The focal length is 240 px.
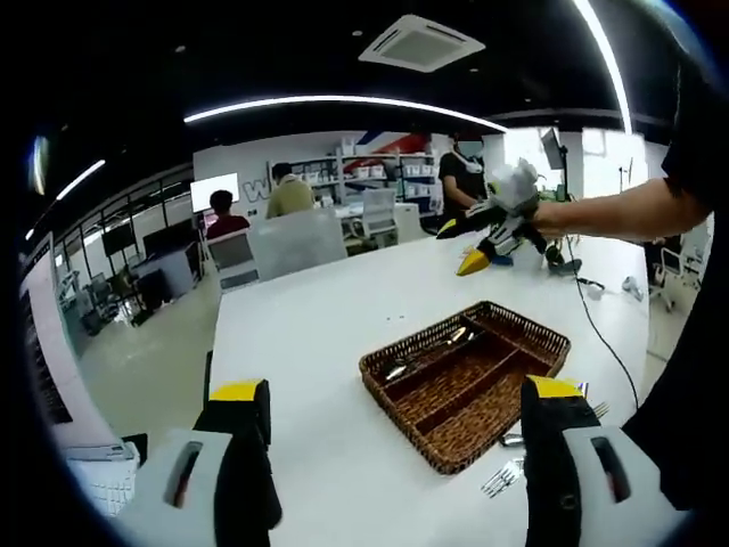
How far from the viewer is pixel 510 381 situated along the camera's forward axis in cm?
36.6

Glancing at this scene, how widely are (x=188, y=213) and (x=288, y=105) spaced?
2719 mm

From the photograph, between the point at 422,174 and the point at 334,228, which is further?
the point at 422,174

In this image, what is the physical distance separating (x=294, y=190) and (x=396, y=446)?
2203 millimetres

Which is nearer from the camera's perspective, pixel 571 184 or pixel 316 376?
pixel 316 376

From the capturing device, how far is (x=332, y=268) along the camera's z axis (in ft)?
3.34

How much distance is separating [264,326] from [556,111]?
5419 mm

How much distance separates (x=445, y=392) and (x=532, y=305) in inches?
15.86

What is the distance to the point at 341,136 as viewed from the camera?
179.63 inches

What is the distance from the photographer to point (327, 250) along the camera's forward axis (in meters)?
1.14

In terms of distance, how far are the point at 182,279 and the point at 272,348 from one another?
382.2cm

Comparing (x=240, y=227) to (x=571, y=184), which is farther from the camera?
(x=571, y=184)

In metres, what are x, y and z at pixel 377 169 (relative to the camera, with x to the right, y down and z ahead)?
(-0.233, -2.490, 4.957)

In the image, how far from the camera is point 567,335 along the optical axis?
1.473 feet

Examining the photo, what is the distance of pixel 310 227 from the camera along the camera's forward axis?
108.5 cm

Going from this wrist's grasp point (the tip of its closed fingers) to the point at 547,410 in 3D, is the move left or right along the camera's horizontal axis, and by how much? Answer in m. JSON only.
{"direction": "right", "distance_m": 0.065}

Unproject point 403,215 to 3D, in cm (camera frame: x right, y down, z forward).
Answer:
(20.4, -84.1, 303.3)

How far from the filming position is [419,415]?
33.4 centimetres

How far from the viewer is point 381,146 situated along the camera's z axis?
486.7 centimetres

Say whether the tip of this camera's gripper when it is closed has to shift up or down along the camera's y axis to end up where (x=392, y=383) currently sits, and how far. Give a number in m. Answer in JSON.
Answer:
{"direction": "down", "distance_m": 0.113}

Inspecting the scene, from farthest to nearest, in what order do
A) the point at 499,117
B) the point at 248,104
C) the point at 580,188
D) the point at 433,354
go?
the point at 499,117
the point at 580,188
the point at 248,104
the point at 433,354

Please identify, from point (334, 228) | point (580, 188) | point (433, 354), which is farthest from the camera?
point (580, 188)

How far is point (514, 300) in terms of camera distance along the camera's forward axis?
63.5cm

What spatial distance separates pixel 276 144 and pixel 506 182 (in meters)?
5.21

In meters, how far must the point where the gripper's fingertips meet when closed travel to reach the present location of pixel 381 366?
0.33

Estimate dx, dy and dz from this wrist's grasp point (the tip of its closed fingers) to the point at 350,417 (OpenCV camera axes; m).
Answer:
(-0.058, 0.170, 0.216)

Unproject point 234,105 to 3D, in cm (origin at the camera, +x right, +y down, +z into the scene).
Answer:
(-213.3, -243.1, 213.0)
